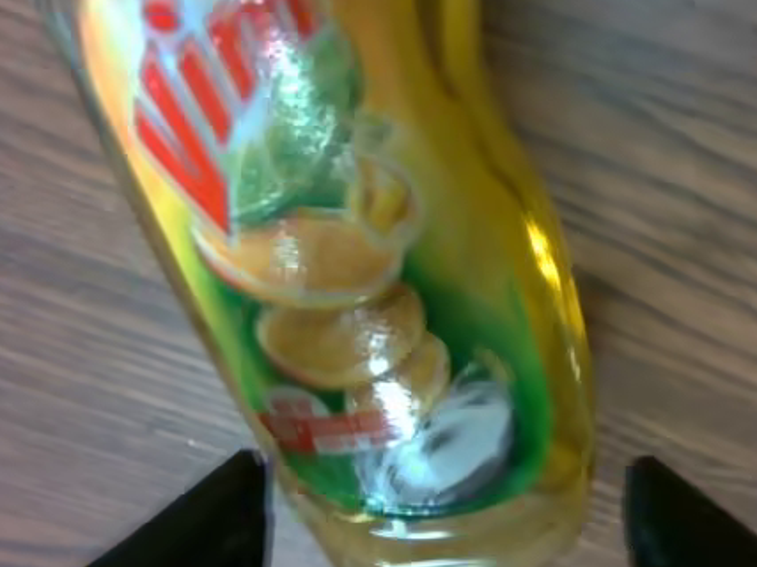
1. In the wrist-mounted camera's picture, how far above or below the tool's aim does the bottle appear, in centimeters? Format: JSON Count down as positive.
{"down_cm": -5.3}
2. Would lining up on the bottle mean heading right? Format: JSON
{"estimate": false}
